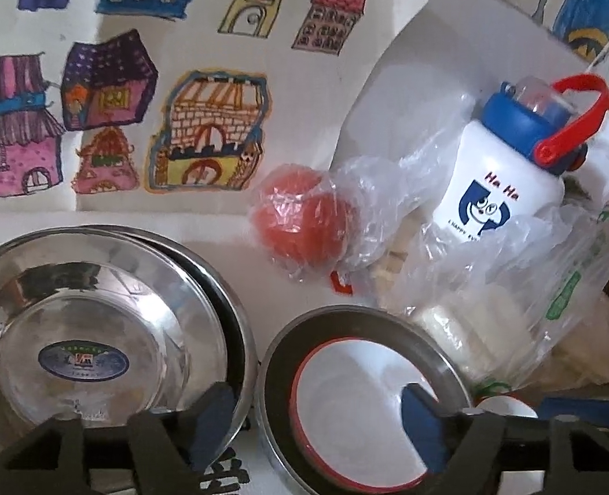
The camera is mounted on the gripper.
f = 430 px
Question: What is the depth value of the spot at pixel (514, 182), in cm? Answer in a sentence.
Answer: The depth of the spot at pixel (514, 182) is 29.4 centimetres.

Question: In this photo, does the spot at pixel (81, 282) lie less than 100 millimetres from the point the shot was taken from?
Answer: No.

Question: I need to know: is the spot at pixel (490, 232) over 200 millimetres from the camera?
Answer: Yes.

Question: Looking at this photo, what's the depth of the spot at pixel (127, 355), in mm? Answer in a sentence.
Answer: The distance between the lens and the spot at pixel (127, 355) is 220 millimetres.

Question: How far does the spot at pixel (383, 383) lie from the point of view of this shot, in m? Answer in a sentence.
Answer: The distance between the lens and the spot at pixel (383, 383) is 0.228 metres.

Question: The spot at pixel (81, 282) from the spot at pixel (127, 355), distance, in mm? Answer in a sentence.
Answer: The real-world distance between the spot at pixel (81, 282) and the spot at pixel (127, 355) is approximately 53 millimetres.

